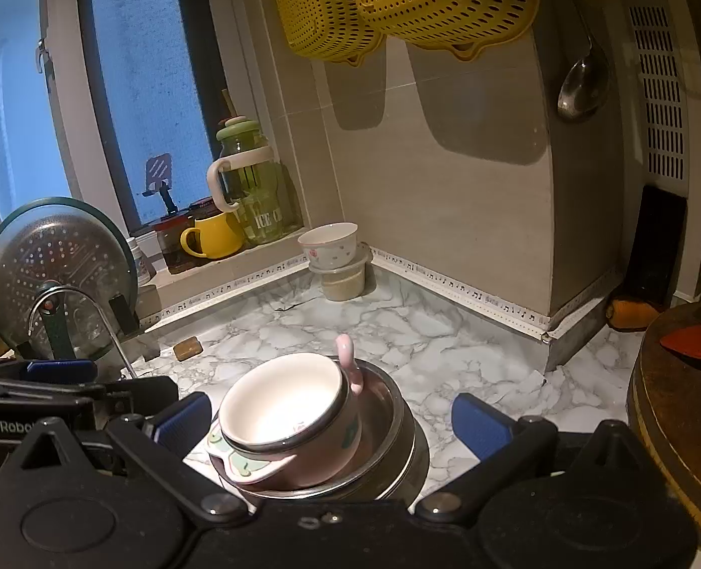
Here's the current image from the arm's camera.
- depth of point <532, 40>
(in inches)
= 11.0
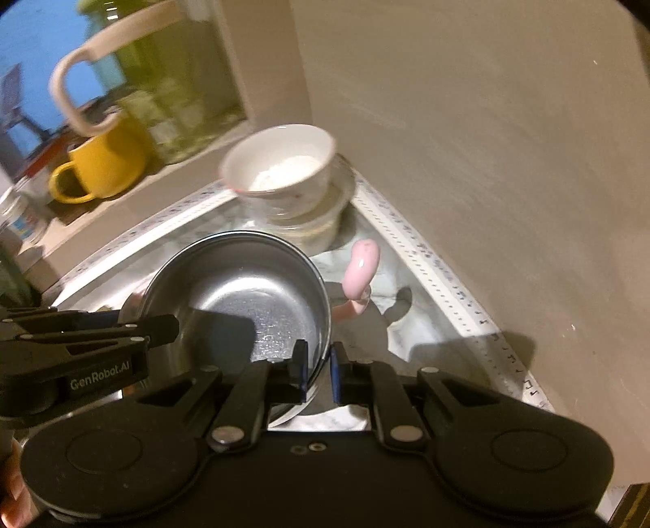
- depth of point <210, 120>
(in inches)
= 12.0
